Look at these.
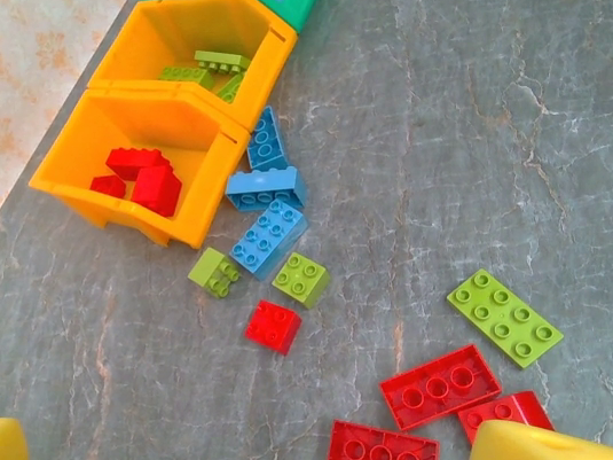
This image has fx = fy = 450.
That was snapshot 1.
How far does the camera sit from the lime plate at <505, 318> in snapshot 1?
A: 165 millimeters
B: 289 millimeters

B: 289 millimeters

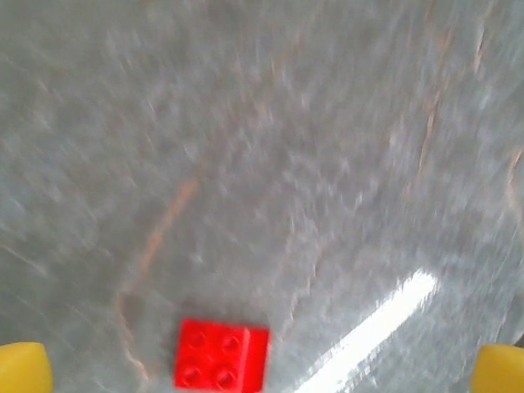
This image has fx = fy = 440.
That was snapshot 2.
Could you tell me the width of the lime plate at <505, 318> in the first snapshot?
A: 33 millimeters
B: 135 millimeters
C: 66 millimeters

A: 33 millimeters

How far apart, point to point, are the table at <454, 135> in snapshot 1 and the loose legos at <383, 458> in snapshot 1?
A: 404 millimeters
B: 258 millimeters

B: 258 millimeters

